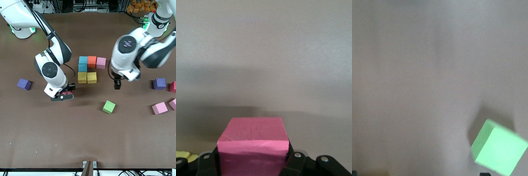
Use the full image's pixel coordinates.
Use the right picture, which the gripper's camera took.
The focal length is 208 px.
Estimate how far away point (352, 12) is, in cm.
34.9
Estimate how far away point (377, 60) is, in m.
0.358
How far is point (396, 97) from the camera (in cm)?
36.5
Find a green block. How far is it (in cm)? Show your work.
Pixel: (500, 148)
Endpoints: (476, 137), (518, 160)
Apparent size = √((518 - 476)² + (160 - 137)²) = 48 px
Real size ≈ 7.5 cm
Distance from the camera = focal length · real size / apparent size = 208 · 7.5 / 48 = 32.5 cm
